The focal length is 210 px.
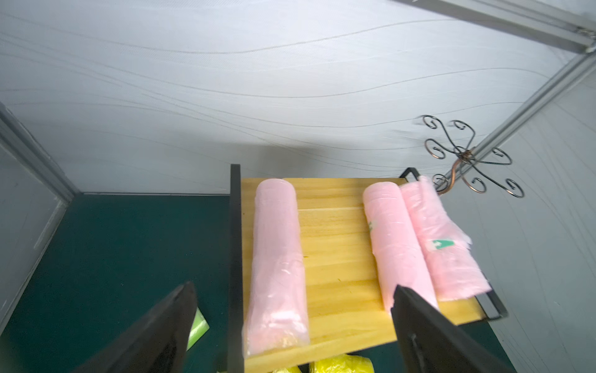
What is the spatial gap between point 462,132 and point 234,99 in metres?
0.627

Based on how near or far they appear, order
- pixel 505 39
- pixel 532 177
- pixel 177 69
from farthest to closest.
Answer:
pixel 532 177 > pixel 505 39 > pixel 177 69

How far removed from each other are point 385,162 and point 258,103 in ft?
1.414

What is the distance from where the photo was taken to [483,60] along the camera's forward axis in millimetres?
452

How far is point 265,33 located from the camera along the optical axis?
0.368 metres

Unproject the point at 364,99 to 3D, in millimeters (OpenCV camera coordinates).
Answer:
(162, -177, 489)

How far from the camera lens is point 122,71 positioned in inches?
15.19

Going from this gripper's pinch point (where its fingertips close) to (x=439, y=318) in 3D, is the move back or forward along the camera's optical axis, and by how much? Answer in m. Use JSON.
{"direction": "back", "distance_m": 0.026}

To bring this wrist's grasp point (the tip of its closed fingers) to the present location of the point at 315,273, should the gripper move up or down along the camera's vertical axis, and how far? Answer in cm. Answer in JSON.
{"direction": "down", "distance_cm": 4.7}

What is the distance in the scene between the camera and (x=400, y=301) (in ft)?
0.289

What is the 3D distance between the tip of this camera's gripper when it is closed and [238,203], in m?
0.162

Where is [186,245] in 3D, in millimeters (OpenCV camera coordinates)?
(-287, 159, 552)

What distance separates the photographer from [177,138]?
509mm

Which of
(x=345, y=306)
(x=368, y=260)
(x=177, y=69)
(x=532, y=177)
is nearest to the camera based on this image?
(x=345, y=306)

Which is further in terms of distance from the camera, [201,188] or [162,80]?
[201,188]

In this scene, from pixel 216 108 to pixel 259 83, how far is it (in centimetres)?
11.2

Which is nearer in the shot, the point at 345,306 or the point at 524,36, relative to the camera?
the point at 345,306

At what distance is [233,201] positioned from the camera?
24.1 cm

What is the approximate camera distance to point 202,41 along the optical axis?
36.7 centimetres

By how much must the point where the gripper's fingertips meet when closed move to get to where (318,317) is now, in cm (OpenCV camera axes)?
(2.3, 7.8, 11.3)

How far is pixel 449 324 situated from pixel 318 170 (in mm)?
595

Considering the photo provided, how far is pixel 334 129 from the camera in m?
0.546

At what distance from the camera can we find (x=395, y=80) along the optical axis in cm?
46.2

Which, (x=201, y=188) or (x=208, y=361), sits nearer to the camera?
(x=208, y=361)

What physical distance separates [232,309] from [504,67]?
69.3 cm

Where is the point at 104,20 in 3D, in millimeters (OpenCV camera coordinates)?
(-302, -237, 329)

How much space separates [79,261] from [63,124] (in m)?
0.291
